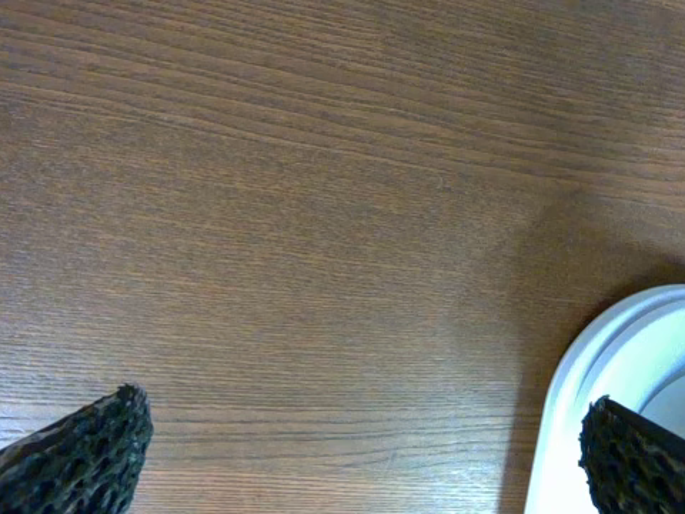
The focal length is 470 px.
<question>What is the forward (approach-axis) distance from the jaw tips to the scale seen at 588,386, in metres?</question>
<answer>0.115 m.</answer>
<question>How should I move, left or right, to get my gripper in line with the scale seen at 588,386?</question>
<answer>Right.</answer>
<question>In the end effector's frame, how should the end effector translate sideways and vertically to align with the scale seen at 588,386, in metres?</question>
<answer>Right: 0.111 m / down: 0.093 m.</answer>
